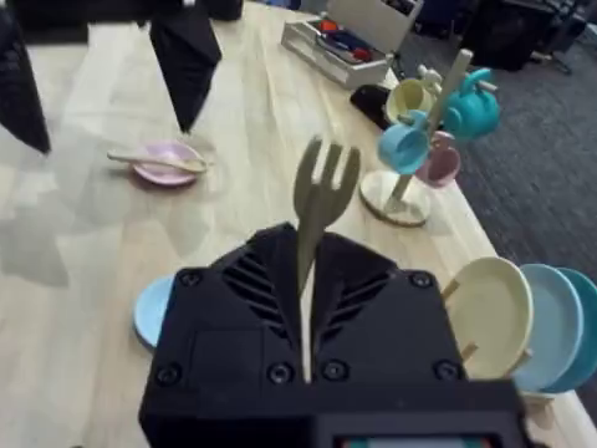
The camera sees the spot at pixel (516, 240) at a depth of 200.7 cm.
In this image, the depth of the spot at pixel (470, 116) is roughly 46.8 cm.
Looking at the spot at pixel (439, 56) and the mug tree at (427, 125), the camera sits closer to the mug tree at (427, 125).
When the spot at pixel (219, 188) and the spot at pixel (479, 153) are compared by camera distance, the farther is the spot at pixel (479, 153).
